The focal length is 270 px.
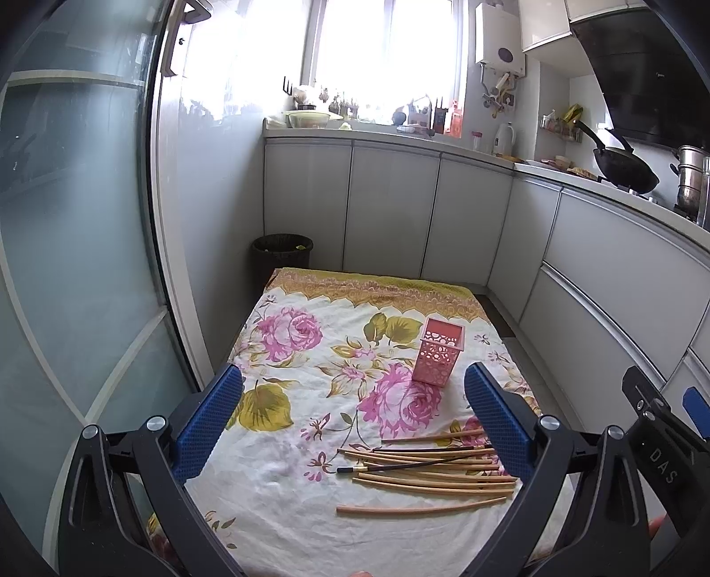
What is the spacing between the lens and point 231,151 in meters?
0.775

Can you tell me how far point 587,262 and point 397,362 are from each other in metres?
0.742

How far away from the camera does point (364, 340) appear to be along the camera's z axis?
57.9 cm

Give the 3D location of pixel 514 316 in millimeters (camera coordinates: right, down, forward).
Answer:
(743, 120, 1114)

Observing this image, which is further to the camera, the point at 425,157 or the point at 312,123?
the point at 312,123

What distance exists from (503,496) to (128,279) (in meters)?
0.622

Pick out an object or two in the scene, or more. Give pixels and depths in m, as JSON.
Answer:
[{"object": "floral cloth", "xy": [283, 487], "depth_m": 0.281}, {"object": "dozen pale wooden chopsticks", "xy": [432, 465], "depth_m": 0.325}, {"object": "single dark stick", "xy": [400, 466], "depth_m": 0.319}]

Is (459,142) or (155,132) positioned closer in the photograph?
(155,132)

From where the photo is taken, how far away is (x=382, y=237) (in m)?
1.293

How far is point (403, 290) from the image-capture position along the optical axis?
781mm

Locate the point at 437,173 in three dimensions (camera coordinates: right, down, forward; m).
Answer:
(0.377, -0.534, 1.137)

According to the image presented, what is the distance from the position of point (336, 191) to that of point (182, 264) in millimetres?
891

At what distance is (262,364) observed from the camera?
48.0cm

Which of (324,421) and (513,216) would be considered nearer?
(324,421)

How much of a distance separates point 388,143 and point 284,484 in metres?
1.221

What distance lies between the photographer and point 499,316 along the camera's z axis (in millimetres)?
1283

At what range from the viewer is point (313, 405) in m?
0.415

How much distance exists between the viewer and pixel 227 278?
2.923 feet
